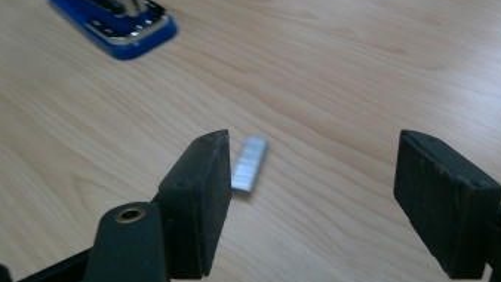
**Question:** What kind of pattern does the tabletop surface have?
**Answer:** The tabletop has a light wood-grain pattern.

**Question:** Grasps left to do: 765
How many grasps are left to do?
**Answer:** 765 grasps

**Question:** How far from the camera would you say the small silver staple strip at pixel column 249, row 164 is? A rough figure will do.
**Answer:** 18 cm.

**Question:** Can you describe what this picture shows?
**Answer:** Two black gripper fingers reach over a light wooden tabletop with a small silver strip between them and part of a blue object near the top left.

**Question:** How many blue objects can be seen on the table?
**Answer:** One

